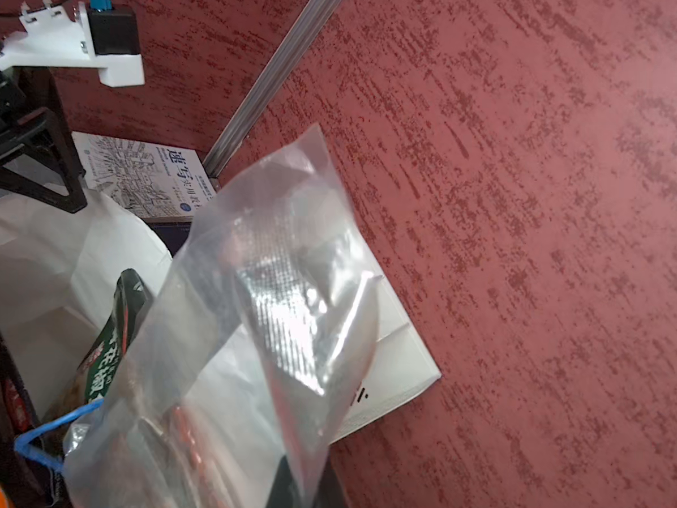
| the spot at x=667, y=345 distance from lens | 43.1 centimetres |
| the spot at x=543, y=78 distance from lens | 49.8 centimetres |
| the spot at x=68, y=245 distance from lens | 35.5 centimetres |
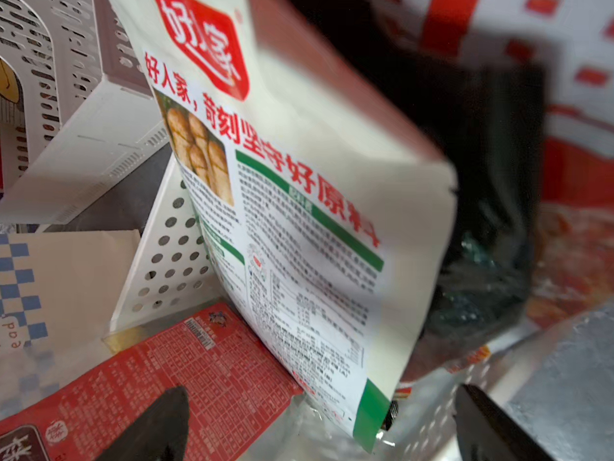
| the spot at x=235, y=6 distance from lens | 7.0 centimetres |
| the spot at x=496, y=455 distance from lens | 7.5 centimetres |
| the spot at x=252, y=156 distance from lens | 10.2 centimetres |
